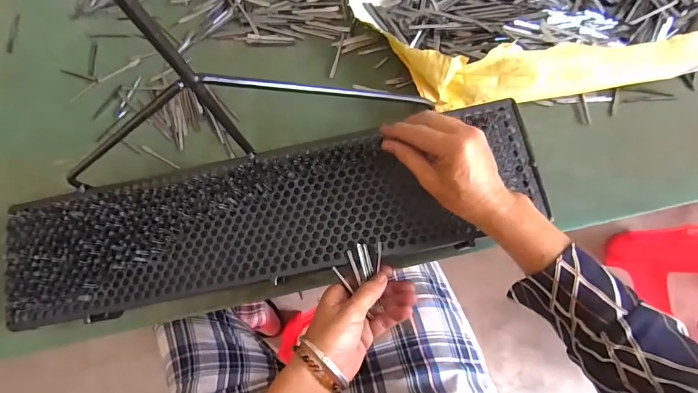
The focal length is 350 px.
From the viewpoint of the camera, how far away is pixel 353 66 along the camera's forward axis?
19.53 inches

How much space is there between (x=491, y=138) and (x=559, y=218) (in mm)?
142

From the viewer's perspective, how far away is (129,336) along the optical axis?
39.60 inches

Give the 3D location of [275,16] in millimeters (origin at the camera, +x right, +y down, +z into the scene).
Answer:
(-108, -261, 509)

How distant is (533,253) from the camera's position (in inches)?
11.95

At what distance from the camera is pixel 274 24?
0.507 m

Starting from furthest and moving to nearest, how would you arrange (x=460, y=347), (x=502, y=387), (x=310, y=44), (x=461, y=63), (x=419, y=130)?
(x=502, y=387) > (x=310, y=44) > (x=460, y=347) > (x=461, y=63) > (x=419, y=130)

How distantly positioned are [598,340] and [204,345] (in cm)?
47.3

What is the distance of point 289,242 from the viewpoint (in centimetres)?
37.8

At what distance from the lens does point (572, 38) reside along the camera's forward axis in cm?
45.1

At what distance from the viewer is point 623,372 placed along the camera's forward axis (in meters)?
0.282

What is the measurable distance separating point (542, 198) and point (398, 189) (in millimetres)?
150

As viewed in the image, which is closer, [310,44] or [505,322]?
[310,44]

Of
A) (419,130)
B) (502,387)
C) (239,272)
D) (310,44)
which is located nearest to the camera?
(419,130)

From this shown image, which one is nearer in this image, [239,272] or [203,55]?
[239,272]

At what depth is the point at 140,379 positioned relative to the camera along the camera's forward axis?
100.9cm

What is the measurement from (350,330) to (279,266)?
10.5cm

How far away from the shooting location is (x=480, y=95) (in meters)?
0.455

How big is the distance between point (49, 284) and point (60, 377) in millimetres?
932

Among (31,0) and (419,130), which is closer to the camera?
(419,130)

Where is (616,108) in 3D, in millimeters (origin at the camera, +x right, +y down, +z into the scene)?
(343, -112, 473)

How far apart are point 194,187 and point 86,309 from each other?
0.597 ft

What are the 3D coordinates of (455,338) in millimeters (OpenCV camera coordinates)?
(138, 185, 457)
